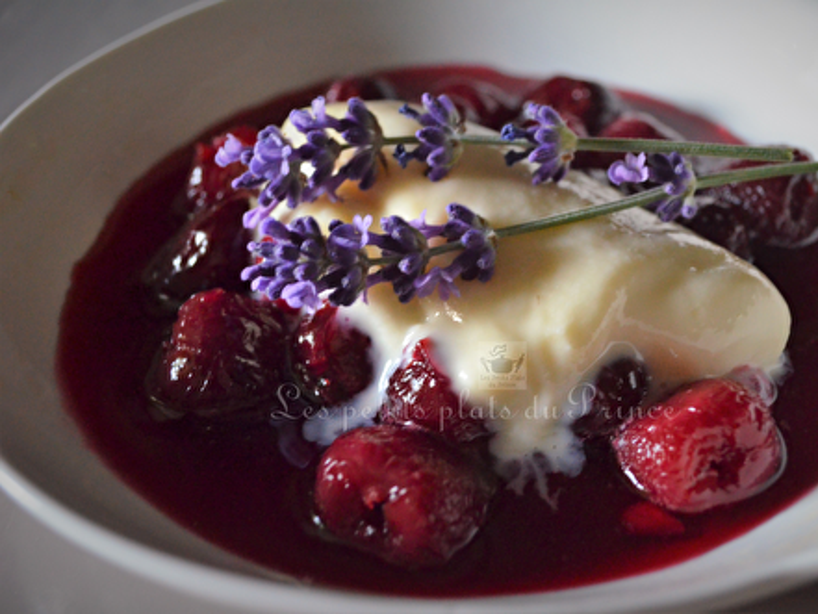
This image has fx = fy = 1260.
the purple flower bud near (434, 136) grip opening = 1.1 cm
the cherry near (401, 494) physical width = 2.1 cm
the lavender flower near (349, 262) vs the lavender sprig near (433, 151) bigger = The lavender sprig
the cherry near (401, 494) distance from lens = 15.3 cm
